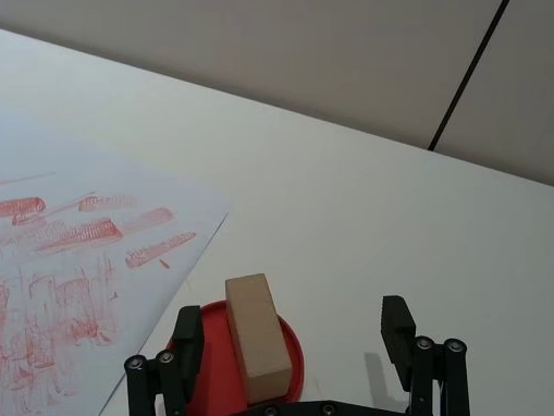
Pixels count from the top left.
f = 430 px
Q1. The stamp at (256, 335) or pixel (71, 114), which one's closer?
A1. the stamp at (256, 335)

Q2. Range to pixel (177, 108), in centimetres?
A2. 34 cm

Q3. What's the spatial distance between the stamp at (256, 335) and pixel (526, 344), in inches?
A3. 7 in

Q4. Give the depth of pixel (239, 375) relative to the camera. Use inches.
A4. 8 in

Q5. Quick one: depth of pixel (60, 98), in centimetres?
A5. 32 cm

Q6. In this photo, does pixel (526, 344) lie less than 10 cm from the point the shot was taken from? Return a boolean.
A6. false

